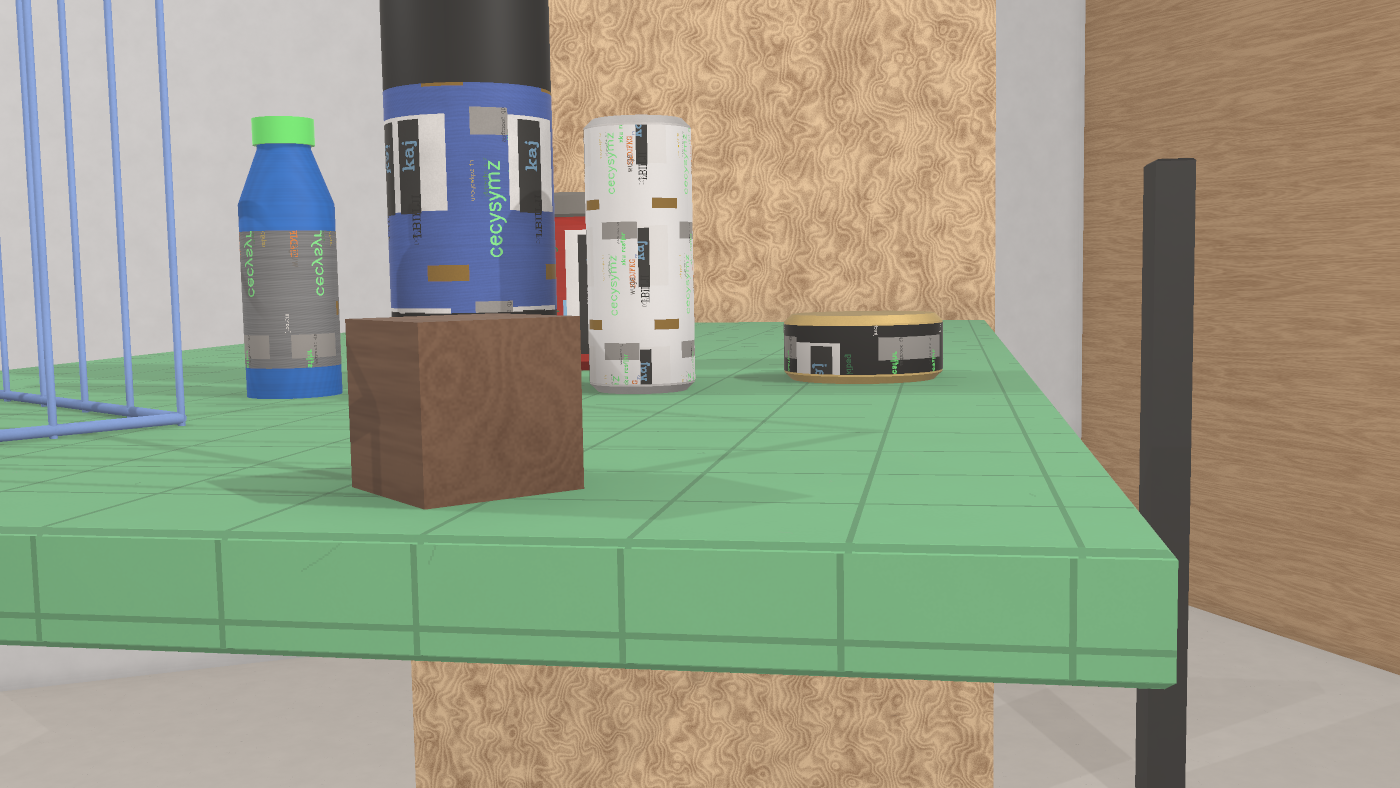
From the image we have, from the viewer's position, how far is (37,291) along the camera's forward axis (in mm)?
628

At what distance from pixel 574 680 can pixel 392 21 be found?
1.06 m

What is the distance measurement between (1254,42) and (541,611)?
137.89 inches

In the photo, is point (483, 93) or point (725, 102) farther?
point (725, 102)

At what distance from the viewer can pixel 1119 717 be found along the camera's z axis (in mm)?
2782

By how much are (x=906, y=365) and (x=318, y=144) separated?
2826 millimetres

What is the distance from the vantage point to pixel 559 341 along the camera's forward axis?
357mm

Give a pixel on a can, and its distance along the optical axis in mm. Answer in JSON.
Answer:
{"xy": [863, 347], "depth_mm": 674}

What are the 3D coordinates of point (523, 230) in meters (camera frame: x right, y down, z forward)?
(-0.091, -0.084, 0.680)

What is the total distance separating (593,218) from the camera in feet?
2.11

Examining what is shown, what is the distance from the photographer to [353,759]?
261.5cm

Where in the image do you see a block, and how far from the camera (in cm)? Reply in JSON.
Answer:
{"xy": [465, 407], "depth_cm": 34.2}

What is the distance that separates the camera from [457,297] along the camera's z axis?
670 mm

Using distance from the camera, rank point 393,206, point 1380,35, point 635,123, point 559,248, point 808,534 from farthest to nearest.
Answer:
point 1380,35 > point 559,248 > point 393,206 > point 635,123 > point 808,534

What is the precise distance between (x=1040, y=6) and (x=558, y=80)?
2.78m

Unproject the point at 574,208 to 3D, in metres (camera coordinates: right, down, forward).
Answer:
(-0.075, -0.111, 0.794)

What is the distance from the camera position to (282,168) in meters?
0.65

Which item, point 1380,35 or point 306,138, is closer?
point 306,138

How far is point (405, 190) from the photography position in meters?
0.68
